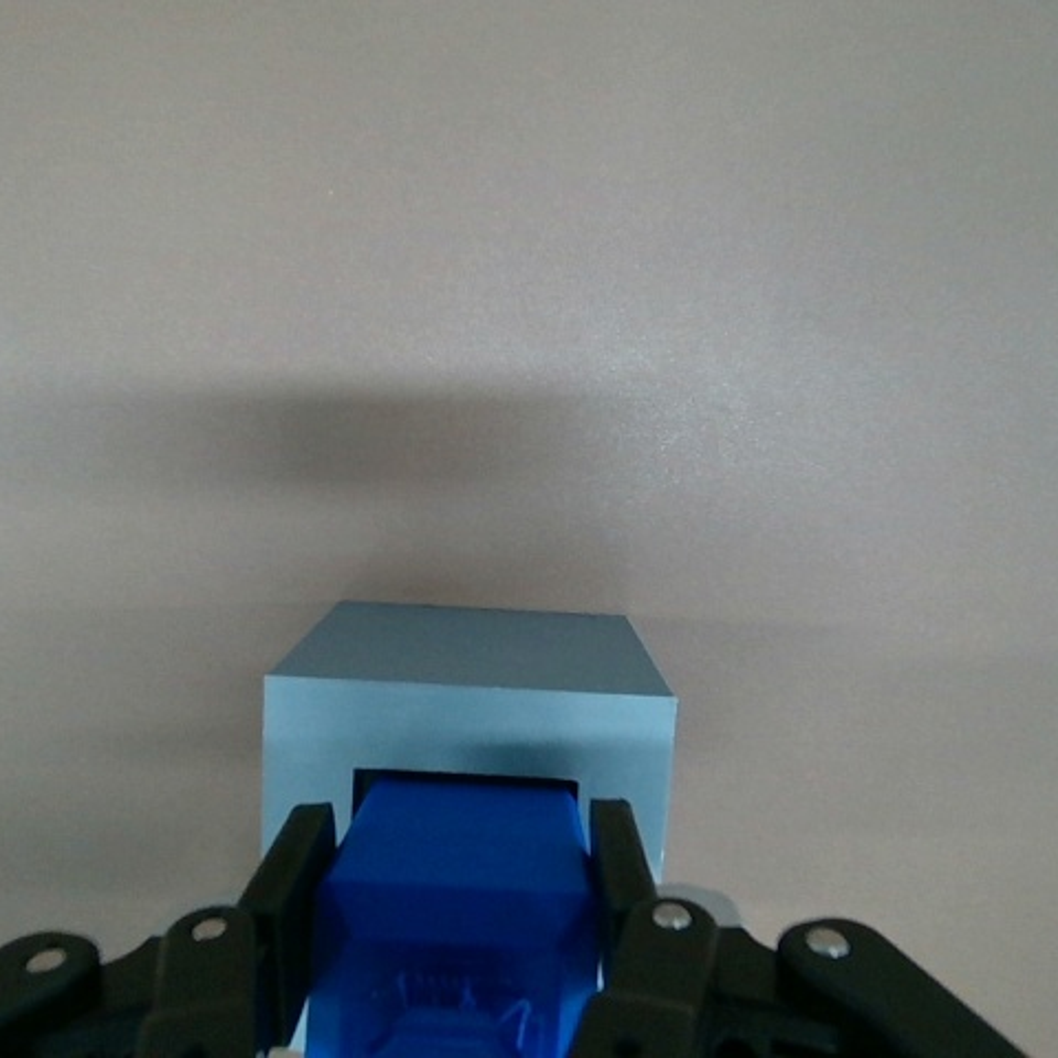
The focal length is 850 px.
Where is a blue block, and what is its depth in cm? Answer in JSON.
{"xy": [391, 688], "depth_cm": 18.2}
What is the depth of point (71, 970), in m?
0.100
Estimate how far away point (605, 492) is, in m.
0.256
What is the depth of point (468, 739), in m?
0.182
